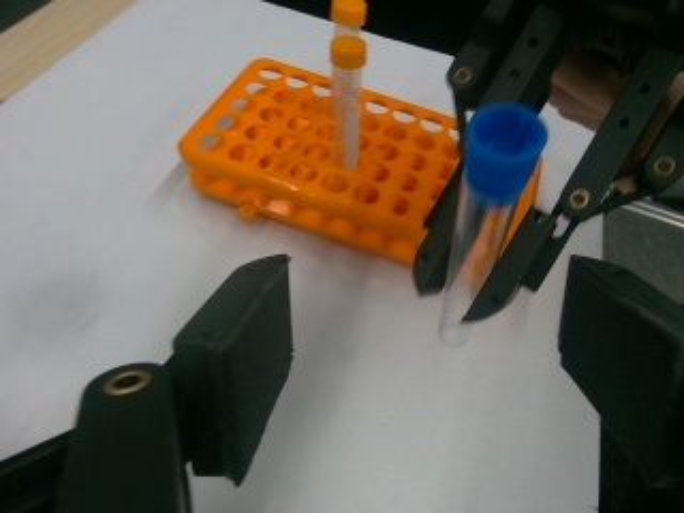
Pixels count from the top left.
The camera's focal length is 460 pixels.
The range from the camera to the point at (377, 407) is 27.7 centimetres.
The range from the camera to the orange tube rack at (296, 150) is 32.6 centimetres.
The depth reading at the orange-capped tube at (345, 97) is 27.8 centimetres.
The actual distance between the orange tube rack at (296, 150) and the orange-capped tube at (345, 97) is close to 6.3 centimetres.
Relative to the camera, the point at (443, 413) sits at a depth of 27.7 centimetres.
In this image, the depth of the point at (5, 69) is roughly 45.6 centimetres.
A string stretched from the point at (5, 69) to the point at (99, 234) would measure 24.6 centimetres.
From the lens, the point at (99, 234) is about 33.5 centimetres away.
